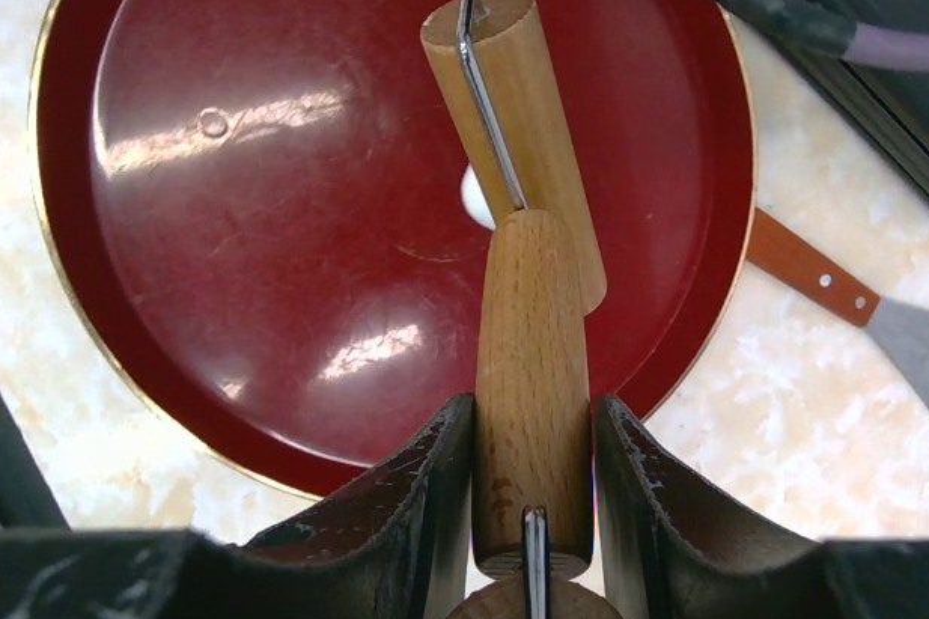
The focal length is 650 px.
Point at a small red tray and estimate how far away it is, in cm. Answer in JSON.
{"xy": [273, 244], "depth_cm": 28.3}
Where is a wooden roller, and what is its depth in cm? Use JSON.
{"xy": [512, 51], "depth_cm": 15.0}
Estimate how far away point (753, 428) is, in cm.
38.6
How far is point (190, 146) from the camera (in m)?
0.27
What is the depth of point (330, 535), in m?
0.07
